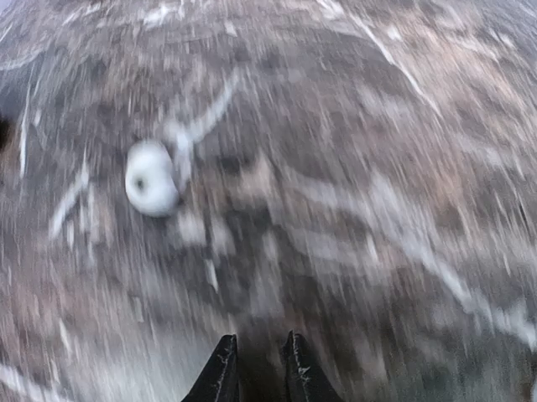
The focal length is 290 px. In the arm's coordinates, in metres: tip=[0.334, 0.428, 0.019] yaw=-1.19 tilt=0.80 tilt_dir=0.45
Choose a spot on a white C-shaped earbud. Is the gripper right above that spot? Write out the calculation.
White C-shaped earbud: pixel (149, 184)
Where the gripper would land: (262, 345)
Error right in the image ~ -0.048 m
Error up in the image ~ 0.066 m
Image right, in the arm's axes = (cos(yaw), sin(yaw)) = (cos(-1.19), sin(-1.19)) = (0.372, -0.928)
Image up, in the arm's axes = (-sin(yaw), cos(yaw)) = (0.928, 0.372)
Move = error right * image right + error up * image up = -0.048 * (0.372, -0.928) + 0.066 * (0.928, 0.372) = (0.043, 0.069) m
Target = tip + move = (0.334, 0.428) + (0.043, 0.069) = (0.377, 0.497) m
Length of the move = sqrt(0.043**2 + 0.069**2) = 0.081 m
Lined up (within 0.02 m)? 0.081 >= 0.02, so no
